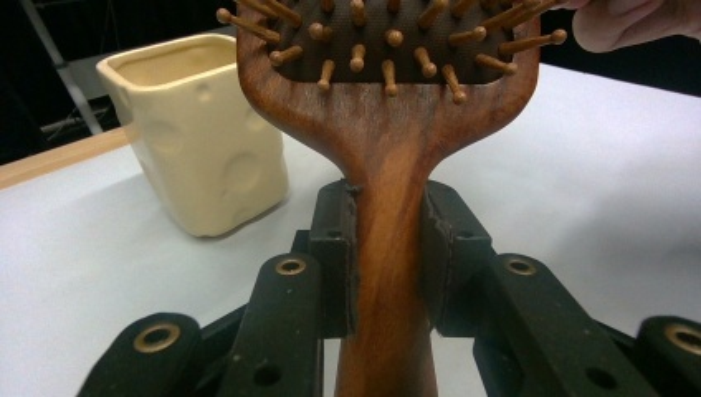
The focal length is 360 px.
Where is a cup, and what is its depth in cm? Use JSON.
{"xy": [205, 144], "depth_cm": 20.5}
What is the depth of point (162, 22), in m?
1.52
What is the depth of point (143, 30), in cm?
149.1
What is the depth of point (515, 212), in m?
0.26
